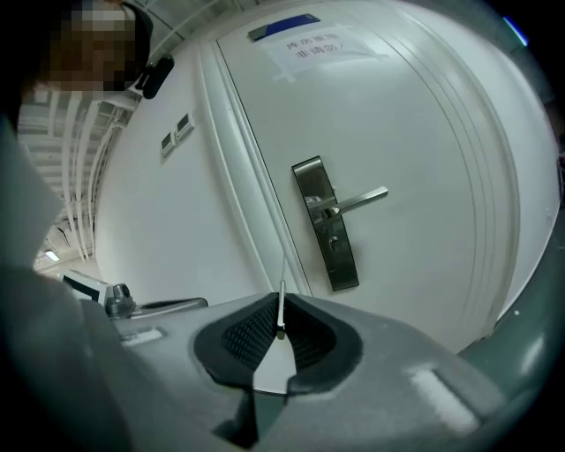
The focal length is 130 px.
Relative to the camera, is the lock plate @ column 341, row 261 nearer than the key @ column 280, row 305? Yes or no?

no

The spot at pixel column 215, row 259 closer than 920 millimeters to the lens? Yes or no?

yes

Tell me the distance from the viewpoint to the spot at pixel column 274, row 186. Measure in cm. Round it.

32 centimeters

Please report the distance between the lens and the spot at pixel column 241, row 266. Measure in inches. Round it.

14 inches

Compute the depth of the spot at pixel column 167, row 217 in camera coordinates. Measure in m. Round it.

0.42 meters

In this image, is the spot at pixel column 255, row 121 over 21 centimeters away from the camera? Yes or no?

yes

